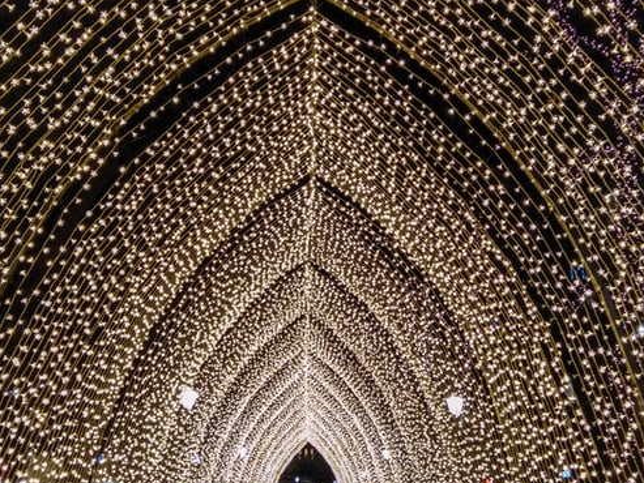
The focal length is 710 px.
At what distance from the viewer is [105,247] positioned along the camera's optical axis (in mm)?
9769

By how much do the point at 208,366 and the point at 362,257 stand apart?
5.11m

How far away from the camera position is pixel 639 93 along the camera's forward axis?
14.4m

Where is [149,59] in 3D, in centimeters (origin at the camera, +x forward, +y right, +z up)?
(777, -191, 202)

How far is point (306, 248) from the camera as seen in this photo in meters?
15.0

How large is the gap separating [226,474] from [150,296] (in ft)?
44.9

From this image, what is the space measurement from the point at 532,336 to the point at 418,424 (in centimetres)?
861

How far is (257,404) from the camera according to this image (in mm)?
23805

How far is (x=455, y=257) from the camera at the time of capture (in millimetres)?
10645

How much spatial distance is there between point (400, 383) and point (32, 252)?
9175mm

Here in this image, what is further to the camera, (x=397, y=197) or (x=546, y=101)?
(x=397, y=197)

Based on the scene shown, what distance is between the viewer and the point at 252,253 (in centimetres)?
1425

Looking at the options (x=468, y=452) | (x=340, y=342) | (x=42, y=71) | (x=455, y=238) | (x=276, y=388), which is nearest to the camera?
(x=42, y=71)

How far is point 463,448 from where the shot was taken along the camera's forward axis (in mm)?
13843

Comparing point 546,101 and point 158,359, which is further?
point 158,359

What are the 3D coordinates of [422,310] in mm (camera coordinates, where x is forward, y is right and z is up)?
(14233, 2023, -1373)

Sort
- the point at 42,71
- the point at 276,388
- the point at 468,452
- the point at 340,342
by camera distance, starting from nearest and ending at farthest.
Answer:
the point at 42,71 → the point at 468,452 → the point at 340,342 → the point at 276,388

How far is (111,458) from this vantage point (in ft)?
40.1

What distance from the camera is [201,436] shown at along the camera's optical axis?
58.6ft

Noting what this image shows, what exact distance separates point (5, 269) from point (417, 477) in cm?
1339

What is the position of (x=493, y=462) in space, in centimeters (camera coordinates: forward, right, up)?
(1183, 284, -366)

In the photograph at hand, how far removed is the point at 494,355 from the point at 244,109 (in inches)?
203
